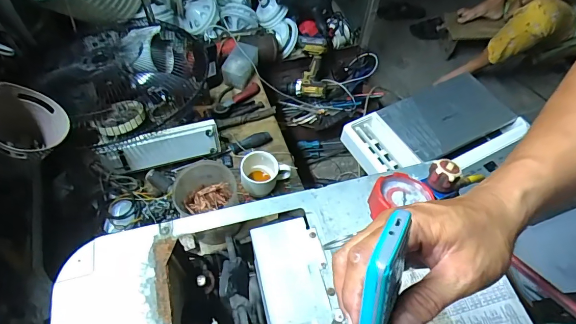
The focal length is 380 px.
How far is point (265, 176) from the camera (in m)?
0.924
